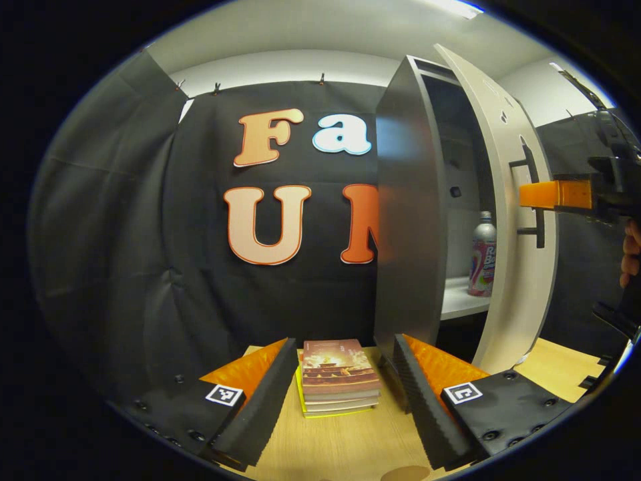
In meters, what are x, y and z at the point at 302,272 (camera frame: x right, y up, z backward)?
(-0.062, -0.127, -0.729)

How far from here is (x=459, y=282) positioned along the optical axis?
20.05 inches

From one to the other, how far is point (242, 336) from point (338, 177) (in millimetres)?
791

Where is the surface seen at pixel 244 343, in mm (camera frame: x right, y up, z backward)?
(-327, -478, -749)

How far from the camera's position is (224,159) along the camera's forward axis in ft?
2.41

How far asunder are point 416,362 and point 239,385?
0.327ft

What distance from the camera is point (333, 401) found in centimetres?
34.9

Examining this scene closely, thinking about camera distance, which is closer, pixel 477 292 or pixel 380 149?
pixel 477 292

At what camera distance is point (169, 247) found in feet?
2.27

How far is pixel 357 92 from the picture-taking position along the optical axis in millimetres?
748

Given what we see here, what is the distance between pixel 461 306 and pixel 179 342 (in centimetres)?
96.3

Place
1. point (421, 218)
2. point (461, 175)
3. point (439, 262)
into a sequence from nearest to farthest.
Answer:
1. point (439, 262)
2. point (421, 218)
3. point (461, 175)

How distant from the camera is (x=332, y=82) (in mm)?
743

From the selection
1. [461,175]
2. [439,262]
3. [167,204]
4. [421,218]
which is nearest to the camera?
[439,262]

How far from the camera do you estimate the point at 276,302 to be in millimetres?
728

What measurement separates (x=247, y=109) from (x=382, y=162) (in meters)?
0.66

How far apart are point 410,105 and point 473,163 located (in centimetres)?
42.6

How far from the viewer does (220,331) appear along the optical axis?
742 millimetres

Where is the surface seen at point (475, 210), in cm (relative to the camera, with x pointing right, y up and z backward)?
(51.9, 11.8, -57.9)

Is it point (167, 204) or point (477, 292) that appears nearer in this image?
point (477, 292)

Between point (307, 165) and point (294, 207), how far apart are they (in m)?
0.18

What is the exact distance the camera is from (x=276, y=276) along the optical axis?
2.391ft
